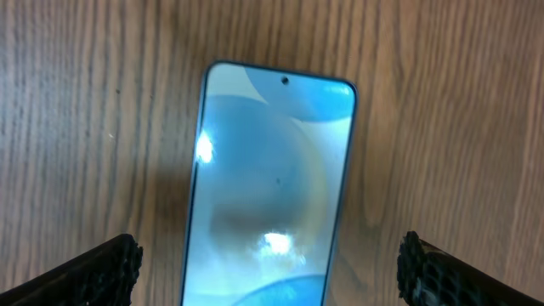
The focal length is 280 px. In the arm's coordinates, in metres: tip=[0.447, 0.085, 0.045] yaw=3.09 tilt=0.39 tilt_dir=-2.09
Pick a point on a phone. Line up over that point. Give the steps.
Phone: pixel (268, 187)
Going straight down, the gripper lands at: (254, 210)
Error right in the picture ≈ 0.007 m
Error up in the picture ≈ 0.011 m
Picture right, in the arm's axes = (cos(yaw), sin(yaw)) = (cos(3.09), sin(3.09)) = (-0.999, 0.052)
Picture up, in the arm's axes = (-sin(yaw), cos(yaw)) = (-0.052, -0.999)
Move = error right · picture right + error up · picture up = 0.007 · (-0.999, 0.052) + 0.011 · (-0.052, -0.999) = (-0.008, -0.011) m
New position = tip + move = (0.447, 0.085) + (-0.008, -0.011) = (0.439, 0.074) m
Length of the move = √((-0.008)² + (-0.011)²) = 0.014 m
Already lined up (within 0.02 m)? 0.014 < 0.02, so yes
